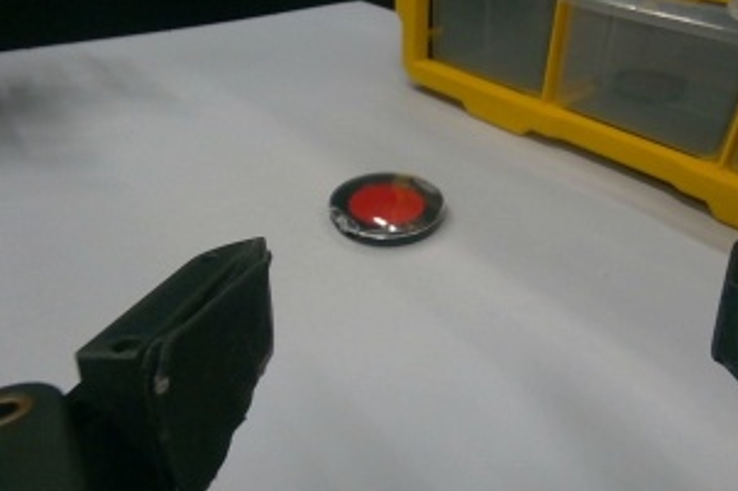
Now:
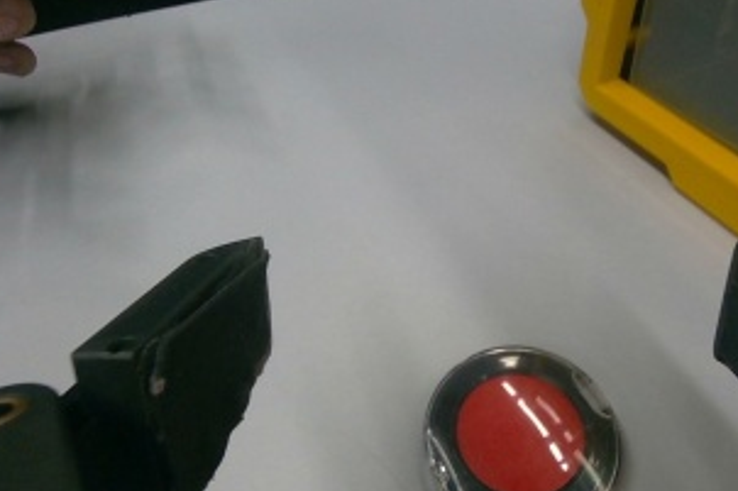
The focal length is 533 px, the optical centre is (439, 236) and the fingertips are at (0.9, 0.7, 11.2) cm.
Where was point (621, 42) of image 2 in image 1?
[425, 35]
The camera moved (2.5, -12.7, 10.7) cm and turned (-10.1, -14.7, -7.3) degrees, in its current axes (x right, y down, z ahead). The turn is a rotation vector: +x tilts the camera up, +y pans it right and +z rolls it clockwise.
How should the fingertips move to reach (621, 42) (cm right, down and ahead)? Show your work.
Match in image 1: (425, 35)
Lens distortion: small
Without the rotation = (425, 35) rotated by (10.1, 14.7, 7.3) degrees = (605, -82)
Shift in y = -82 - 42 = -124 px
Pixels from centre = -82 - 236 = -318 px
Depth = (focal length * move down - pixels from centre * move ahead) / shift = (533 * (-12.7) - (-318) * 10.7) / (-124) = (-6769.1 - (-3402.6)) / (-124) = -3366.5 / (-124) = 27.1 cm
Right of the camera = (x - centre x) * depth / focal length = (621 - 439) * 27.1 / 533 = 9.3 cm
Down from the camera = (y - centre y) * depth / focal length = (42 - 236) * 27.1 / 533 = -9.9 cm
Offset = (right, down, depth) - fingertips = (9.3, -9.9, 27.1) - (0.9, 0.7, 11.2) = (8.4, -10.6, 15.9) cm
If I closed now, would that point be between the fingertips? no
